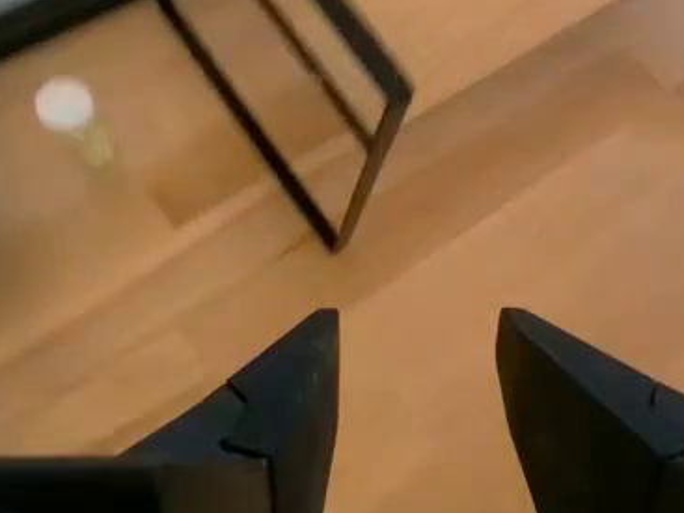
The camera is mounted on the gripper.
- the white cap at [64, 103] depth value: 30 centimetres.
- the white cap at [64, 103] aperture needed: 3 centimetres.
